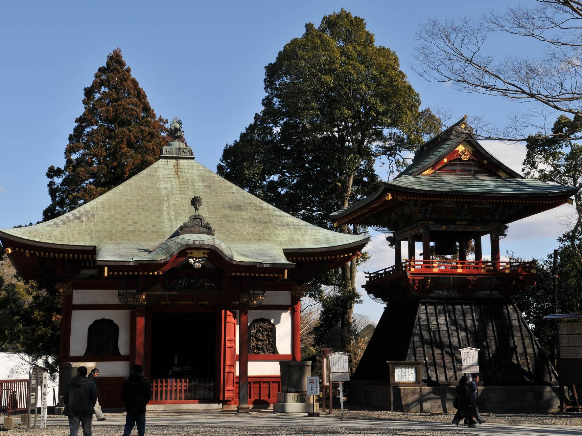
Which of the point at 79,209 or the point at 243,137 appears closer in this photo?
the point at 79,209

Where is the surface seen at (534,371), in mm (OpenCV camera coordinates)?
(8320, 5237, 23294)

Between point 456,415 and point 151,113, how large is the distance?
23440 millimetres

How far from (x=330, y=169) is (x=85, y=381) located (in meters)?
23.8

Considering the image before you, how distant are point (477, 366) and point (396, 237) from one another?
7.33 metres

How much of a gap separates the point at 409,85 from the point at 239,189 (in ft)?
43.2

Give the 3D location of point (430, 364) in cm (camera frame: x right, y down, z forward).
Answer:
(462, 488, 2264)

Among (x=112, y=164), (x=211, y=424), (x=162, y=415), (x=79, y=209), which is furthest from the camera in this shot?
(x=112, y=164)

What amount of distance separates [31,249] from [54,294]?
315 inches

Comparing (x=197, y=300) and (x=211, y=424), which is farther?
(x=197, y=300)

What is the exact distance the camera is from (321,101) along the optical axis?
33398 mm

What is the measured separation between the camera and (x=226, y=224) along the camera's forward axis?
73.3 feet

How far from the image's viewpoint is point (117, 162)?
3183 centimetres

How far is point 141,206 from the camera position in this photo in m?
22.7

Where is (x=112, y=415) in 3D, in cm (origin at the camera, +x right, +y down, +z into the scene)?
(-496, 549, 1898)

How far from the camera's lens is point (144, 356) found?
20214 mm

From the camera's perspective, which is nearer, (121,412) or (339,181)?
(121,412)

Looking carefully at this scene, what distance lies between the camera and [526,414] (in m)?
20.8

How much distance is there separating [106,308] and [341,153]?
1643 cm

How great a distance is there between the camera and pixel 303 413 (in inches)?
744

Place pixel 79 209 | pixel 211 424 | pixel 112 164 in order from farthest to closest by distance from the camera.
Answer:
pixel 112 164 > pixel 79 209 > pixel 211 424

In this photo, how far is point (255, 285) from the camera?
20835 millimetres

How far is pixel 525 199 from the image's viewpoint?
77.6 feet
